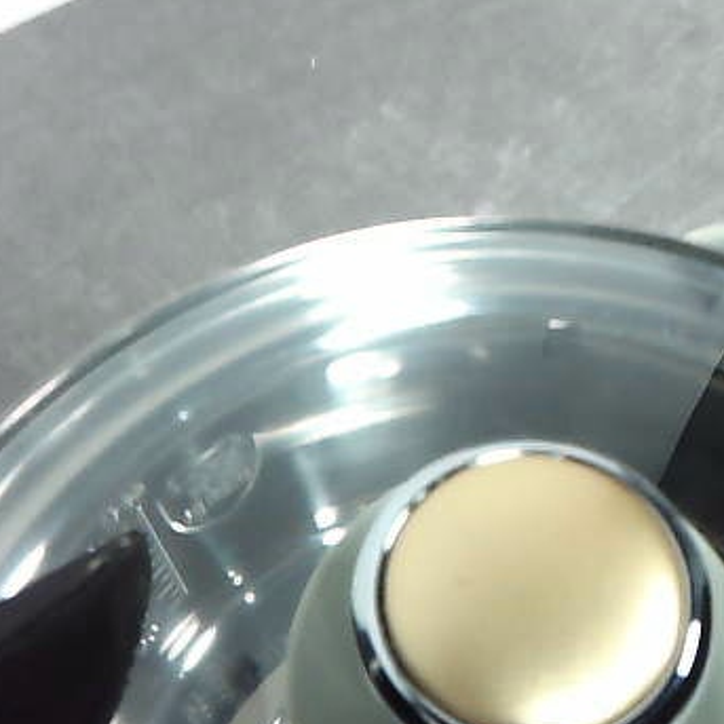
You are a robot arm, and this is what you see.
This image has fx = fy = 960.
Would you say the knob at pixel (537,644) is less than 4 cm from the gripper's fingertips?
Yes.
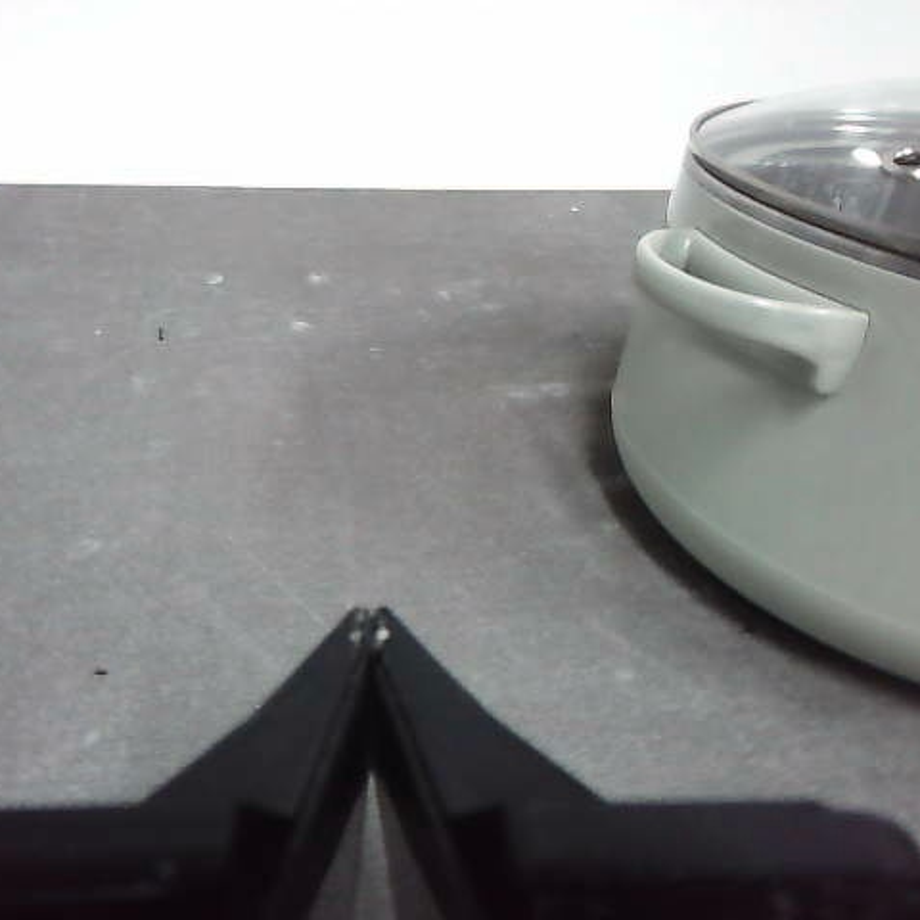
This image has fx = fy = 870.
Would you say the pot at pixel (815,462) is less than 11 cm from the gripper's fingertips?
No.
